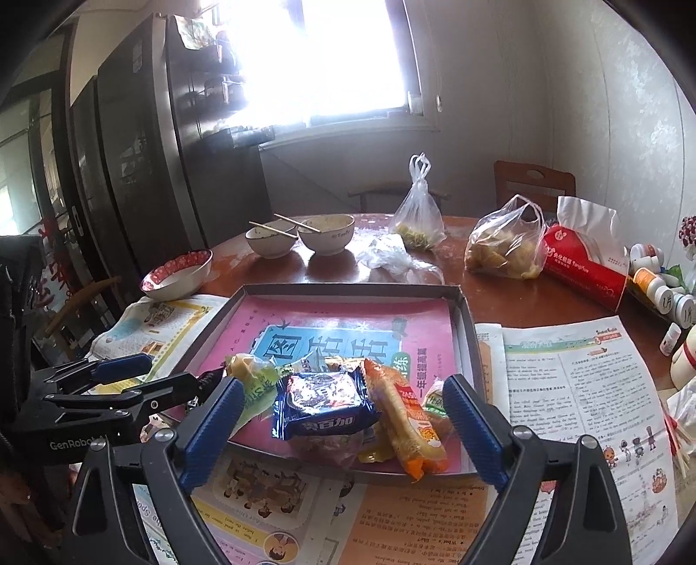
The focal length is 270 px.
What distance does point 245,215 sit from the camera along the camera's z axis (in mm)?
1175

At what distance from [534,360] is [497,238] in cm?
21.7

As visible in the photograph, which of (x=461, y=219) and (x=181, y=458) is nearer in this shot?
(x=181, y=458)

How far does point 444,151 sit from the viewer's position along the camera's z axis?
104.8cm

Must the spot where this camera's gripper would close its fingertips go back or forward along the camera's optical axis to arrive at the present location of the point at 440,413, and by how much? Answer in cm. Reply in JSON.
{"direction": "forward", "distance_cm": 5.1}

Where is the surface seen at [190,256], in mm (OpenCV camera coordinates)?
(-354, -110, 533)

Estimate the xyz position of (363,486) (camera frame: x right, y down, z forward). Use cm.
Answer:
(1.5, 14.2, 17.4)

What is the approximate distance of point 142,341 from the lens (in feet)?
1.137

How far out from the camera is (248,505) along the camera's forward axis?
0.163 metres

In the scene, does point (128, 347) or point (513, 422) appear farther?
point (128, 347)

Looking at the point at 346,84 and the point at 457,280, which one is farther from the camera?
the point at 346,84

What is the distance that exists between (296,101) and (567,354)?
1.519 meters

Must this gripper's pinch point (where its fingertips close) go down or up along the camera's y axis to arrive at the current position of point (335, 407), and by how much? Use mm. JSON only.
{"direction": "down", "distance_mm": 29}

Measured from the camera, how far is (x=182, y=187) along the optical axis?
0.772 m

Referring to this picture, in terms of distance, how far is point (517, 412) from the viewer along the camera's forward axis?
19.8 centimetres

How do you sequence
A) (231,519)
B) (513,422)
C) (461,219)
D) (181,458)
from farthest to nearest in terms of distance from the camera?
(461,219), (513,422), (231,519), (181,458)

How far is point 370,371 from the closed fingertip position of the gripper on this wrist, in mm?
77

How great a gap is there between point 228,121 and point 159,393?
120.2cm

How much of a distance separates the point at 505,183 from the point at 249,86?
3.856 ft

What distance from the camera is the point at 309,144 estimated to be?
116.9 centimetres

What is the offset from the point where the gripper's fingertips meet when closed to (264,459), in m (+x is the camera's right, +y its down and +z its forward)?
(-0.066, 0.089, 0.054)

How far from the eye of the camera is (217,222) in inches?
38.89

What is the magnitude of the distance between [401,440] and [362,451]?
38 mm

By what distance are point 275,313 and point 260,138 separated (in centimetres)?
101.7

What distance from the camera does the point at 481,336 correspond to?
0.283m

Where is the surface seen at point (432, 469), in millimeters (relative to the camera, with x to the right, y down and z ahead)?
(56, 105, 141)

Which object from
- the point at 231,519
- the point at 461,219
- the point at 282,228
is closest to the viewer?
the point at 231,519
